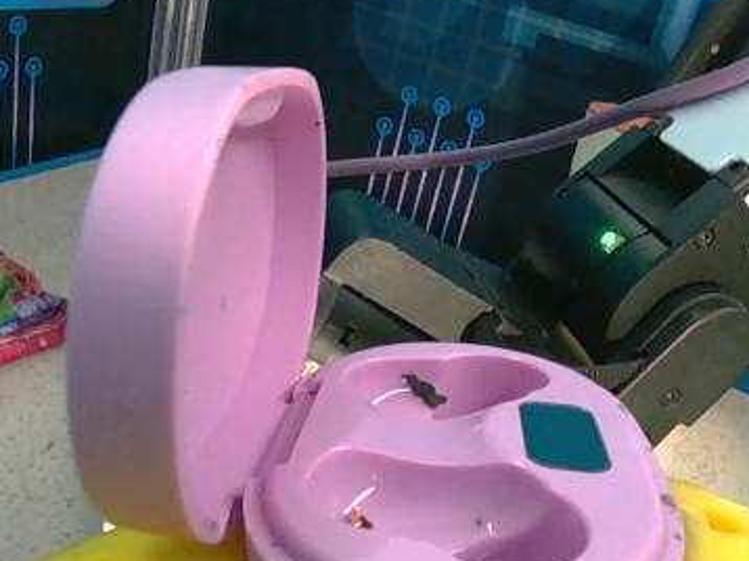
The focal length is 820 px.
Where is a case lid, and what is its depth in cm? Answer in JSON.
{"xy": [239, 298], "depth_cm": 8.3}
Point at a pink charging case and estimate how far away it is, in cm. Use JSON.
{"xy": [463, 528], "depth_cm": 7.4}
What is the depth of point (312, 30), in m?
0.840
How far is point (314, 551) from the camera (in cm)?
6.1
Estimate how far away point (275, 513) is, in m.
0.066
